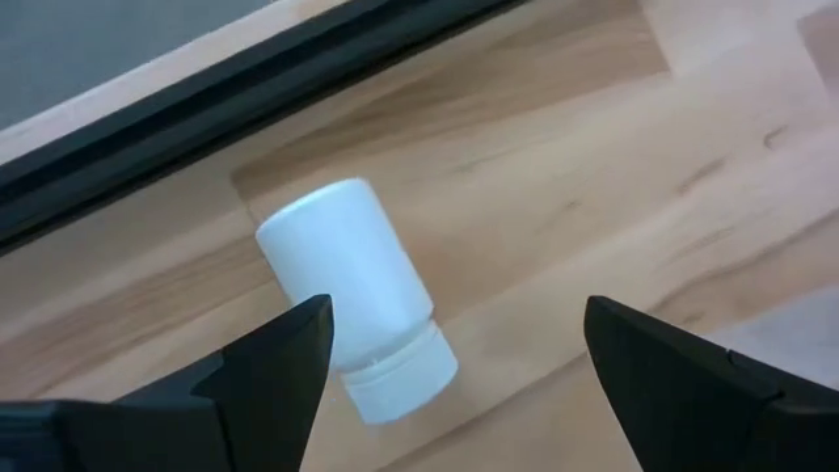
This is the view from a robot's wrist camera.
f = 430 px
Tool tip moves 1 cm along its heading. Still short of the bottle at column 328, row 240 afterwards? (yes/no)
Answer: yes
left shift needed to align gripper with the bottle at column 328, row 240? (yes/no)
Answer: yes
